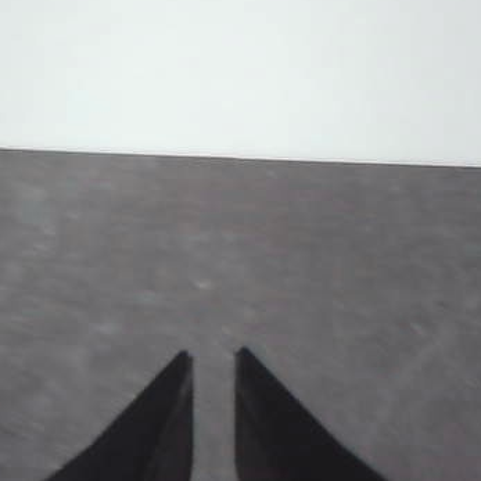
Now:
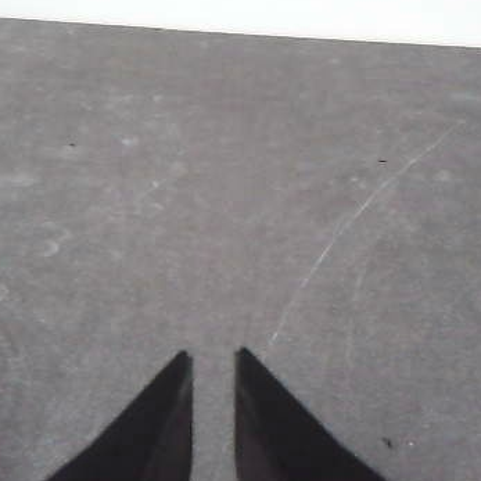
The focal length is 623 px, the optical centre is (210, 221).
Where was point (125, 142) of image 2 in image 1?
[199, 284]
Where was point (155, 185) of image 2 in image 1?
[226, 332]
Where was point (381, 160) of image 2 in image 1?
[439, 303]
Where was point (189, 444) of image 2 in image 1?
on the gripper
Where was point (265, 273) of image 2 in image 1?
hidden
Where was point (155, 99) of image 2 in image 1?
[226, 236]
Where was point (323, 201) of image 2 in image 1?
[382, 351]
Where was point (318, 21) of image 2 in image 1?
[379, 148]
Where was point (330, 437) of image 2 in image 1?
on the gripper
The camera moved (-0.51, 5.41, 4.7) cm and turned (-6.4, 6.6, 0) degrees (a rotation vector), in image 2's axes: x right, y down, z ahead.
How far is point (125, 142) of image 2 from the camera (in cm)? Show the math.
Match in image 1: (199, 284)
Lens distortion: small
With the camera's turn undone = (199, 284) rotated by (6.4, -6.6, 0) degrees = (127, 214)
Parallax in y = 214 - 142 = 72 px
Pixels from centre = 214 - 221 = -7 px
Depth = (focal length × move down - pixels from centre × move ahead) / parallax = (623 × 5.41 - (-7) × 4.7) / 72 = (3370.43 - (-32.9)) / 72 = 3403.33 / 72 = 47.3 cm
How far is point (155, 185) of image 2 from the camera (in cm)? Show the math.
Match in image 1: (226, 332)
Lens distortion: small
With the camera's turn undone = (226, 332) rotated by (6.4, -6.6, 0) degrees = (154, 262)
Parallax in y = 262 - 185 = 77 px
Pixels from centre = 262 - 221 = 41 px
Depth = (focal length × move down - pixels from centre × move ahead) / parallax = (623 × 5.41 - 41 × 4.7) / 77 = (3370.43 - 192.7) / 77 = 3177.73 / 77 = 41.3 cm
